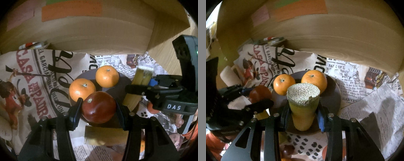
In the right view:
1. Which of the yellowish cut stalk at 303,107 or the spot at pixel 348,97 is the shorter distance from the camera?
yellowish cut stalk at 303,107
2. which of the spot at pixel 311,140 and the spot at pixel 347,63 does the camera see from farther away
spot at pixel 347,63
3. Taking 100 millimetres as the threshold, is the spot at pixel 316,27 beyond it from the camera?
Yes
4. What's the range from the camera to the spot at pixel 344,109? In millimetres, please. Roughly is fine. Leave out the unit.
160
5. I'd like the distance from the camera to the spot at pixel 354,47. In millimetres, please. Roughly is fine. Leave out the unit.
190
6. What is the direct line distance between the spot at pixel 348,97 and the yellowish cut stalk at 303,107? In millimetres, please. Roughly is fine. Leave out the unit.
164
